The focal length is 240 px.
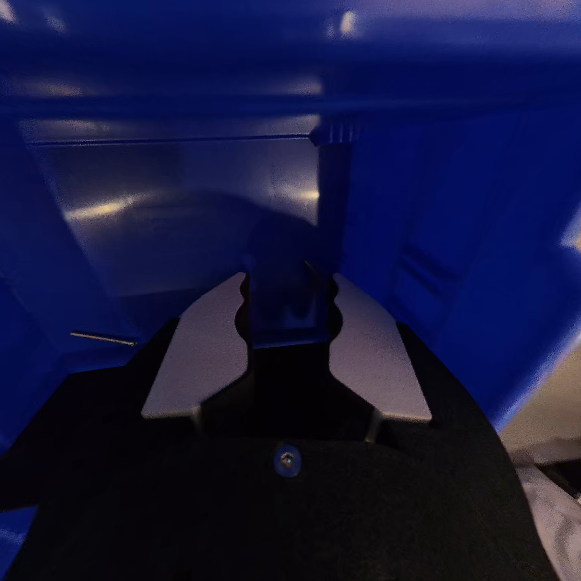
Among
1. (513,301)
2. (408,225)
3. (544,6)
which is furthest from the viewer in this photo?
(408,225)

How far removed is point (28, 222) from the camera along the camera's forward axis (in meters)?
0.116

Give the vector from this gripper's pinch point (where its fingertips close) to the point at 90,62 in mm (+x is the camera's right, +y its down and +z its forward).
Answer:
(-34, -31, -102)

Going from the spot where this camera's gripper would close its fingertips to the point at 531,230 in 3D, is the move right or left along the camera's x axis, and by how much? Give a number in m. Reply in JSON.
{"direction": "right", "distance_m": 0.052}

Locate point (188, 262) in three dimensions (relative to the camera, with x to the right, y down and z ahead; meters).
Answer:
(-0.057, -0.016, 0.138)

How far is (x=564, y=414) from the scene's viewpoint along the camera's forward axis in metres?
0.317

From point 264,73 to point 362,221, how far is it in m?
0.086

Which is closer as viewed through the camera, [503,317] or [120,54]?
[120,54]

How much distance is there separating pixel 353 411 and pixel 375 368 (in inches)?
0.59

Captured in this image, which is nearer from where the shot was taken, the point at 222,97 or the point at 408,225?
the point at 222,97

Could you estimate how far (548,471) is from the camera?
16.80 inches

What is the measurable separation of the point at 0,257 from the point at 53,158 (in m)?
0.062

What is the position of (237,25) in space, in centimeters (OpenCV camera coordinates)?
(-0.6, -3.2, 3.0)

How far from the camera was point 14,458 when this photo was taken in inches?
4.74

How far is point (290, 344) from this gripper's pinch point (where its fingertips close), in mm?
59

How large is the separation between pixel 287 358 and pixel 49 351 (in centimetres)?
14.7

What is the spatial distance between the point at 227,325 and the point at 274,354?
0.085 metres

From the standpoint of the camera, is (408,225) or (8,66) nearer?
(8,66)

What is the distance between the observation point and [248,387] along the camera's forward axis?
0.072 m

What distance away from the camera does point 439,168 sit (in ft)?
0.233

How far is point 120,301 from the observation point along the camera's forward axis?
14.5cm

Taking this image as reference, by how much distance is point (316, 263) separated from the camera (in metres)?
0.148

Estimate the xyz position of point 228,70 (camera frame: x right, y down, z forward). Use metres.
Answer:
(-0.010, -0.035, 0.038)

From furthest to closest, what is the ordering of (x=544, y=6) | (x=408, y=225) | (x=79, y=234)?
(x=79, y=234), (x=408, y=225), (x=544, y=6)

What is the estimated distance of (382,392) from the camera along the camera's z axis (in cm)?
6.8

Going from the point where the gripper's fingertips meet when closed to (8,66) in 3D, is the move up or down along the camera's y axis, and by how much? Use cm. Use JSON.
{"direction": "up", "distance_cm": 3.3}

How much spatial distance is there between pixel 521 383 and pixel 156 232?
15.2 centimetres
